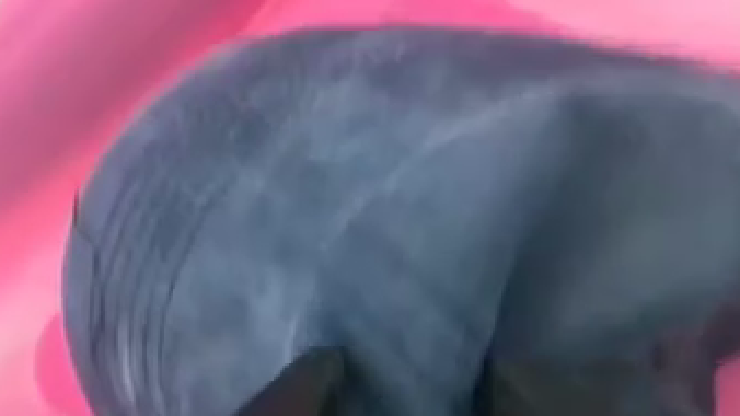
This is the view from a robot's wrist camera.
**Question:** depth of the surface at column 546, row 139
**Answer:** 11.9cm.

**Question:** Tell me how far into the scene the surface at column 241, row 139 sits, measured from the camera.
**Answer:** 13.5cm.

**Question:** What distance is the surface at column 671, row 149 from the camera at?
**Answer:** 12.7cm.

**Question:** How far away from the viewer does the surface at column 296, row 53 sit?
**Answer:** 14.3cm.

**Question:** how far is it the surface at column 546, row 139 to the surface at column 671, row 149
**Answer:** 2.5cm.

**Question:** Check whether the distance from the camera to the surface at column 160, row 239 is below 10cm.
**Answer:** No.

